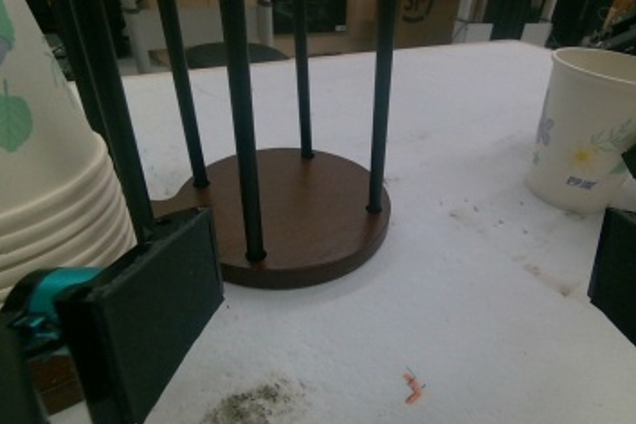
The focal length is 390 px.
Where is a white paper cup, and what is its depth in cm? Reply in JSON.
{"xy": [600, 136], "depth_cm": 20.7}
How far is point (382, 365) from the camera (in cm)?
14.1
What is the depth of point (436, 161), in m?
0.273
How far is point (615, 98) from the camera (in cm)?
19.3
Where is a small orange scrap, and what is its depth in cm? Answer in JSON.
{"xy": [413, 385], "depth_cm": 13.6}
